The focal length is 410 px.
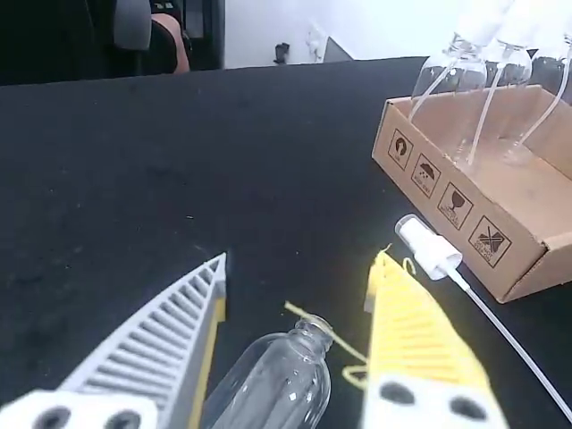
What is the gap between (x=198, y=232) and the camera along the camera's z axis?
29.8 cm

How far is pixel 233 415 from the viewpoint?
200 millimetres

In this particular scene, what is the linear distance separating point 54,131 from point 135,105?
0.279 feet

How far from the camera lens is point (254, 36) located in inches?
59.30

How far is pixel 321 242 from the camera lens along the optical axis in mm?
297

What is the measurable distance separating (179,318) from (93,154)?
31.6cm

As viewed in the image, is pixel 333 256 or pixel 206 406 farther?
pixel 333 256

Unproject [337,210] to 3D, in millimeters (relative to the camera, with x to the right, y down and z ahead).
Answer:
(52, 1, 325)

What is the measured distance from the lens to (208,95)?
1.528 ft

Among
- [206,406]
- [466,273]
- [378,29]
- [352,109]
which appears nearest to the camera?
[206,406]

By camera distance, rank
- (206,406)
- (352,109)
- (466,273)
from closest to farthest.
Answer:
(206,406) → (466,273) → (352,109)

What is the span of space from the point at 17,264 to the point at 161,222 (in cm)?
9.6

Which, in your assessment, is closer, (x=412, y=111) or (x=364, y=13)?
(x=412, y=111)

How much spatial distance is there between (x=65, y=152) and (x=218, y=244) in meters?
0.183

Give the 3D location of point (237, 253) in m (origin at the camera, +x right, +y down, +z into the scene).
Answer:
(-0.025, 0.031, 0.284)

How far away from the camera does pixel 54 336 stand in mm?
230

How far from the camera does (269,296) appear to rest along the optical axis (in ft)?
0.844

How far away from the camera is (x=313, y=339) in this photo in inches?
9.10

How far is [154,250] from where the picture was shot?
0.283m

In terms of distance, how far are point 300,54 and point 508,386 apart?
1.450m

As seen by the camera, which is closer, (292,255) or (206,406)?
(206,406)

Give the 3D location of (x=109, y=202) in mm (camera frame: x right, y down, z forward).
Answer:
(-128, -5, 320)

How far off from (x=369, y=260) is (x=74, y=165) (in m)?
0.259
